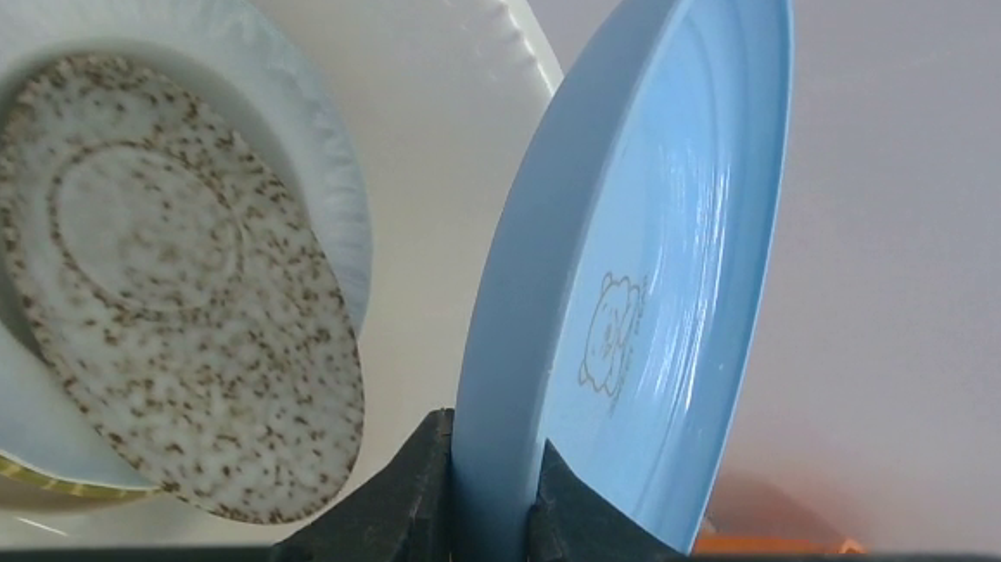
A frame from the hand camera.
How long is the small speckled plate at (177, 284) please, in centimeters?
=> Approx. 17.0 centimeters
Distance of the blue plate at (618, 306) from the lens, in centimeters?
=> Approx. 19.3 centimeters
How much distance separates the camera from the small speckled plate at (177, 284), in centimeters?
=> Approx. 24.1 centimeters
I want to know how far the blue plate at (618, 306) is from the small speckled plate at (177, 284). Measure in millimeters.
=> Approx. 156 millimeters
